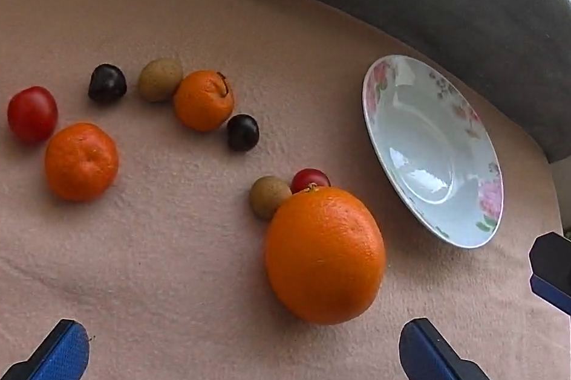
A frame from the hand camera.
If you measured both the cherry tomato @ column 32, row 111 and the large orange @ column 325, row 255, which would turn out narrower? The cherry tomato
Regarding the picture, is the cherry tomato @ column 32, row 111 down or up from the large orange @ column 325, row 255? Up
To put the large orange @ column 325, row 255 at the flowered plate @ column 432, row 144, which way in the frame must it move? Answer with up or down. Up
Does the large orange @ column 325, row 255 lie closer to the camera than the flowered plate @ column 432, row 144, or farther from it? Closer
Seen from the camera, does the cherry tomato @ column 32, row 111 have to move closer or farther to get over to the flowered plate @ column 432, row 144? Farther
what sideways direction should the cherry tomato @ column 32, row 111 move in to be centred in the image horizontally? Right
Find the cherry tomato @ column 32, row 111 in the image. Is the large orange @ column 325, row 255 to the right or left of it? Right
